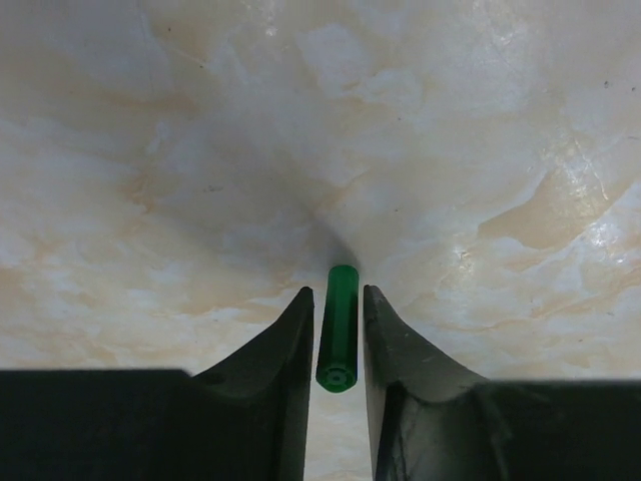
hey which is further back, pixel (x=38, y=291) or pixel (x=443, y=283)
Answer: pixel (x=38, y=291)
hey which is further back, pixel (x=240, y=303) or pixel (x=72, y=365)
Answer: pixel (x=72, y=365)
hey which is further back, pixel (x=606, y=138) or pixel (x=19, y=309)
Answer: pixel (x=19, y=309)
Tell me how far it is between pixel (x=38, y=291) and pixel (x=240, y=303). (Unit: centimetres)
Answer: 8.3
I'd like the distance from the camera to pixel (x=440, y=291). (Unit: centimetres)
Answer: 15.9
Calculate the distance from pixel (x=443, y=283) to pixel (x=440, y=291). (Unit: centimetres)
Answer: 0.5
